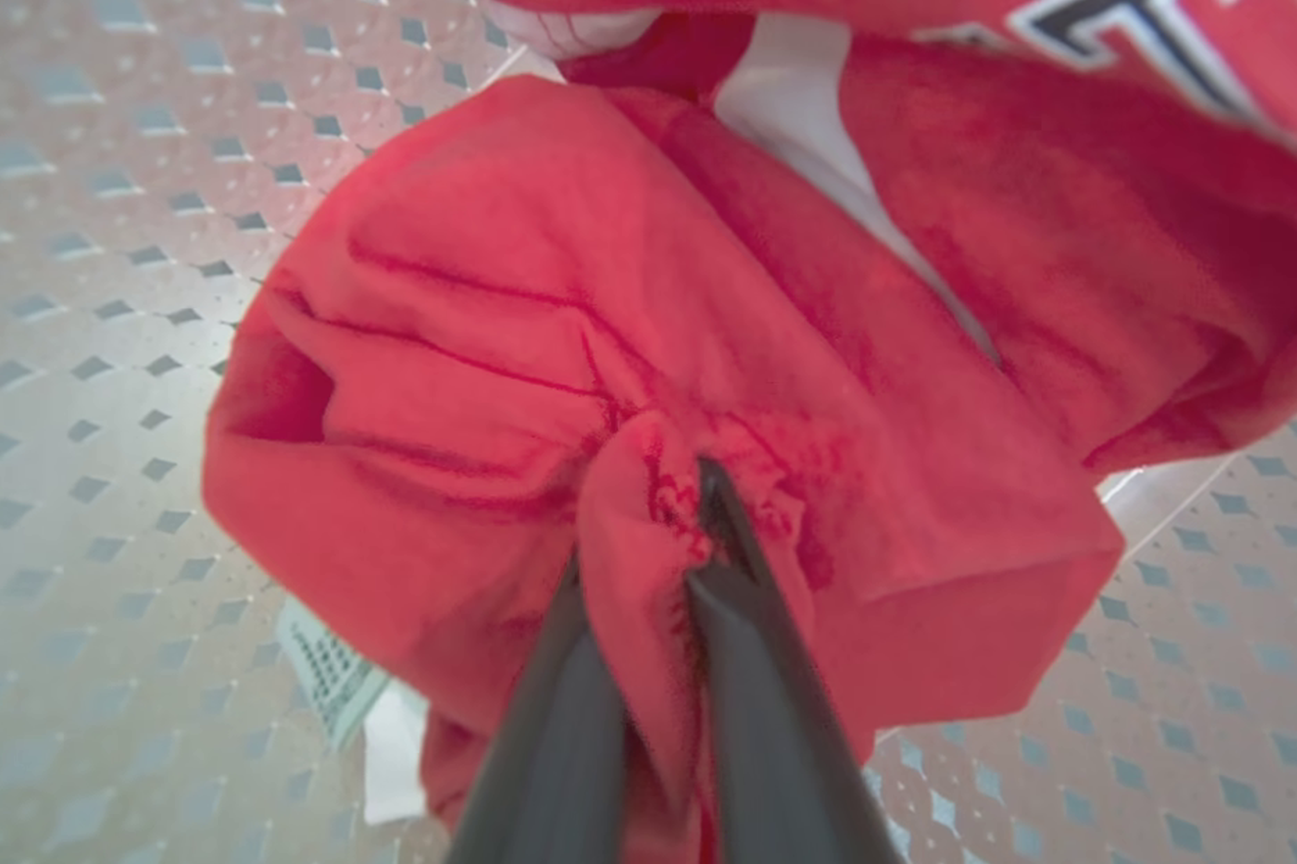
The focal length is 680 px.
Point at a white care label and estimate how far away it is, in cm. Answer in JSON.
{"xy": [343, 679], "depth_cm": 15.0}
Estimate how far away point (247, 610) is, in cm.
14.8
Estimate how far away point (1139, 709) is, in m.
0.136
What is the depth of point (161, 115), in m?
0.101
